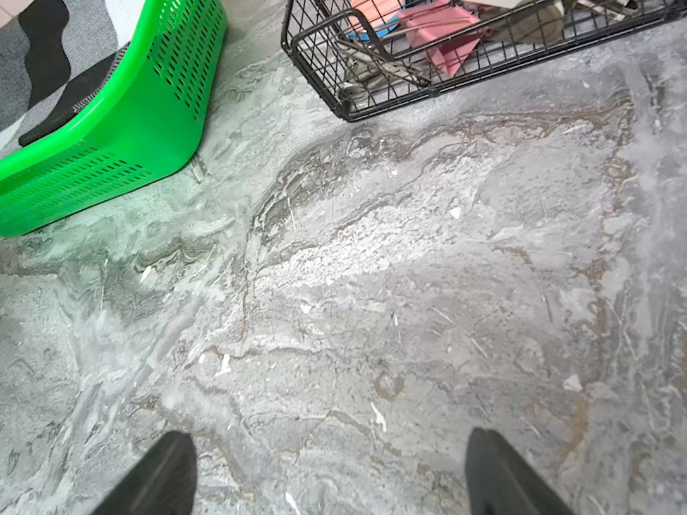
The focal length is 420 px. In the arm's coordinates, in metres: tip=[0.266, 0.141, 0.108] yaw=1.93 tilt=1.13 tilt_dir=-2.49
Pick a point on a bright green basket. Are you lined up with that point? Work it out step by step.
Bright green basket: pixel (133, 138)
Spot straight below the gripper: (470, 480)
Error right in the picture ~ -0.204 m
Error up in the picture ~ 0.209 m
Picture right, in the arm's axes = (cos(yaw), sin(yaw)) = (cos(1.93), sin(1.93)) = (-0.352, 0.936)
Picture up, in the arm's axes = (-sin(yaw), cos(yaw)) = (-0.936, -0.352)
Move = error right * picture right + error up * picture up = -0.204 * (-0.352, 0.936) + 0.209 * (-0.936, -0.352) = (-0.124, -0.265) m
Target = tip + move = (0.266, 0.141) + (-0.124, -0.265) = (0.142, -0.124) m
Length of the move = sqrt((-0.124)**2 + (-0.265)**2) = 0.293 m
Lined up (within 0.02 m)? 0.293 >= 0.02, so no
